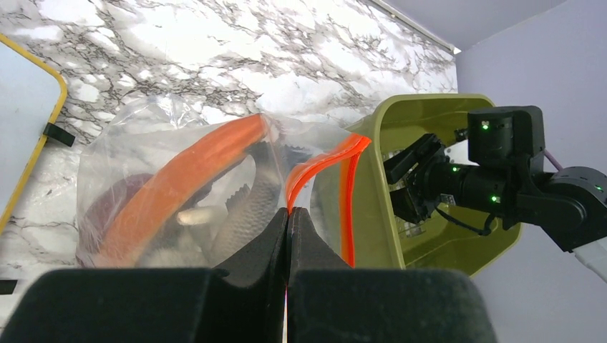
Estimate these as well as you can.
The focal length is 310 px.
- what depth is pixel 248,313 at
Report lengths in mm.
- Roughly 52 millimeters.
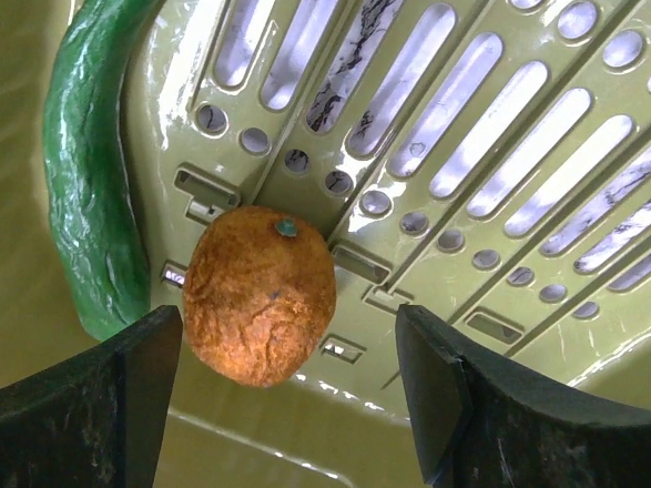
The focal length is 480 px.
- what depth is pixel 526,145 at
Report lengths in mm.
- Roughly 152 millimeters.
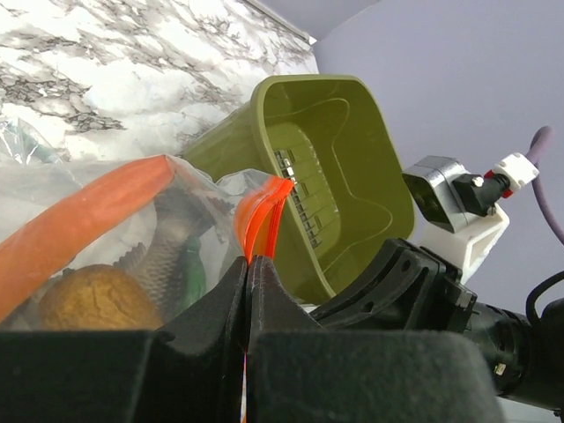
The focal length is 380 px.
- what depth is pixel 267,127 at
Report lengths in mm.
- Roughly 639 millimeters.
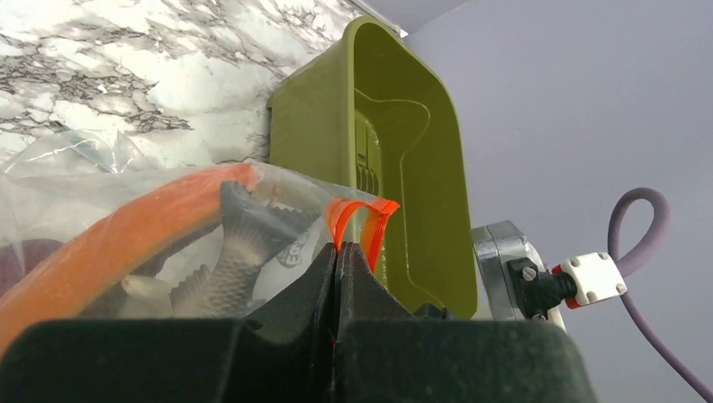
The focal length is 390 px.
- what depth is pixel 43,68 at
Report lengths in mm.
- Roughly 332 millimeters.
